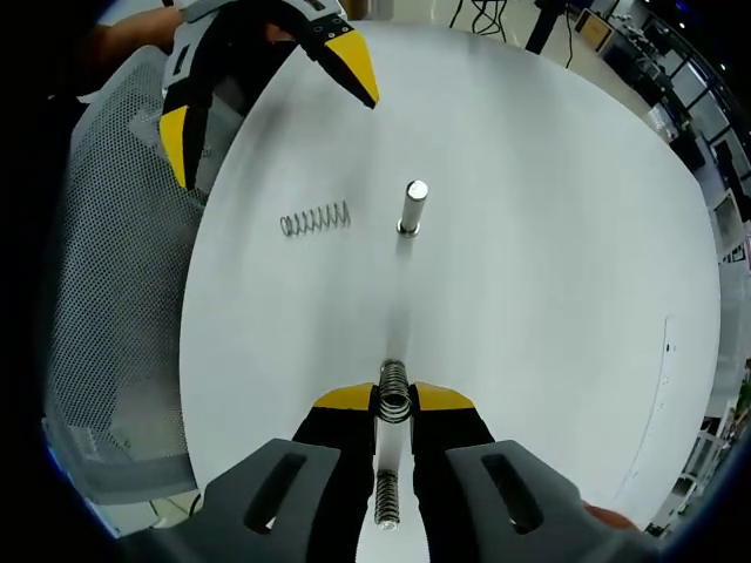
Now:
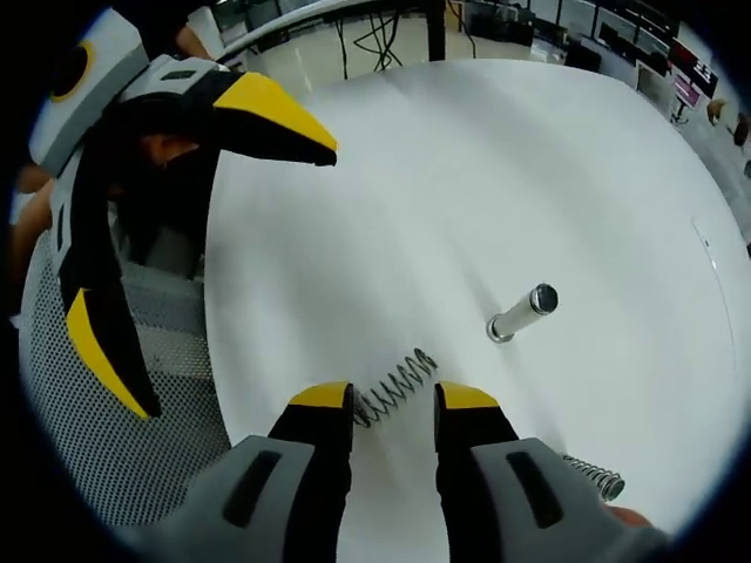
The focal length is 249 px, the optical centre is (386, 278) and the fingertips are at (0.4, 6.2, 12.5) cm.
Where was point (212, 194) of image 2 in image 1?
[281, 71]
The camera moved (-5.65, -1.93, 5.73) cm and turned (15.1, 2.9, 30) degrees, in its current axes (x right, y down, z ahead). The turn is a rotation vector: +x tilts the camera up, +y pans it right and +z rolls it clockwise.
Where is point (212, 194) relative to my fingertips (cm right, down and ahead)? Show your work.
Same point in image 1: (281, 71)
Lens distortion: too large to triangulate
Depth ≈ 20.8 cm
Right of the camera ≈ -18.5 cm
Down from the camera ≈ -9.0 cm
Offset = (right, down, depth) - fingertips = (-18.5, -9.0, 20.8) - (0.4, 6.2, 12.5) = (-18.9, -15.2, 8.3) cm
Would closing now pinch that exact spot? no
